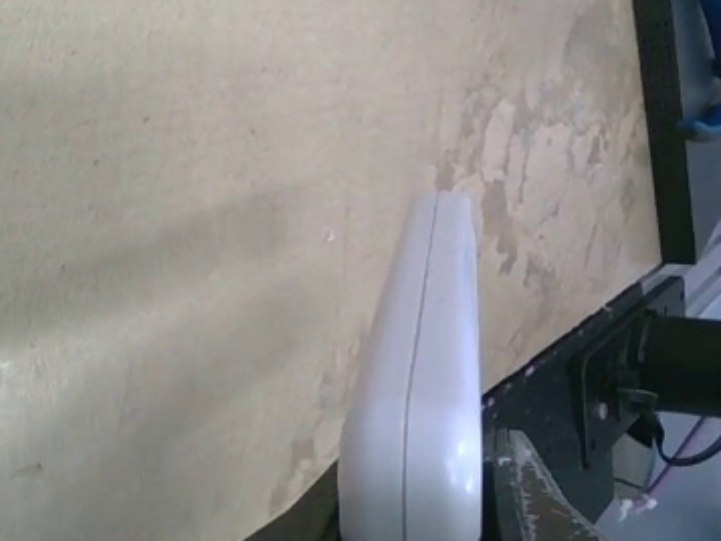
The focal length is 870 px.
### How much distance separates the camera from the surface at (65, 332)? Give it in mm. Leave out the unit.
225

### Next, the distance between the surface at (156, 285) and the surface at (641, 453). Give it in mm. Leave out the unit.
415

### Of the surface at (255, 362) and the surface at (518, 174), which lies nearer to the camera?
surface at (255, 362)

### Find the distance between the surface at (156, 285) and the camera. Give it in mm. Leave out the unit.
248

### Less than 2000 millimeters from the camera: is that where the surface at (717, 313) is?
Yes

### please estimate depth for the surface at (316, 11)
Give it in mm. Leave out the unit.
293

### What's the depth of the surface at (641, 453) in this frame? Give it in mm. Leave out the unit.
561

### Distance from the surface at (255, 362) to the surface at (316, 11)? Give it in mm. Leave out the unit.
116

